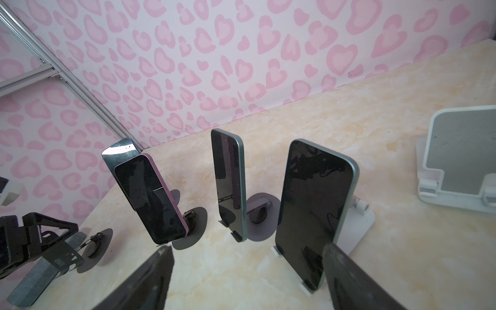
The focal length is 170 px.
1. How far in the gripper's pointing direction does the white stand at (360,217) lie beyond the fingertips, in inches? A rough figure will do. Digits only.
4
2. Measured only along the gripper's pointing direction, how far away from the fingertips is the purple-edged phone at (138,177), in inches? A rough figure will do. Digits only.
7
3. The purple-edged phone, left or right of the fingertips, and how much, in inches? A rough figure will do.
left: 7
4. What is the lateral distance, with direction, from the gripper tips to the white stand at (360,217), in inches? A rough figure will do.
right: 6
